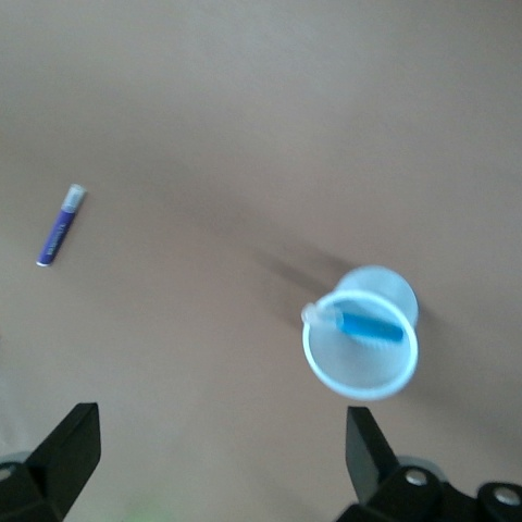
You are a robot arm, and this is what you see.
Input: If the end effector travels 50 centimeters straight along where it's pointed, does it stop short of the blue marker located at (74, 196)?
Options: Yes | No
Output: No
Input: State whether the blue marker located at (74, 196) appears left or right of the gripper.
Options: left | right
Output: left
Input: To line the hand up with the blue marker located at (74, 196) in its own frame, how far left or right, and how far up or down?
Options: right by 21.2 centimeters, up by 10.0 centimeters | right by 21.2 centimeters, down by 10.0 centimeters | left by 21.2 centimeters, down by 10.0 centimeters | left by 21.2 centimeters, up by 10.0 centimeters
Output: left by 21.2 centimeters, up by 10.0 centimeters
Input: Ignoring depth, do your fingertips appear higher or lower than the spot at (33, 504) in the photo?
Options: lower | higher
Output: higher
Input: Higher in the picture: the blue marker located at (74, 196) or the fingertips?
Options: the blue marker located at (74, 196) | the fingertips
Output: the blue marker located at (74, 196)
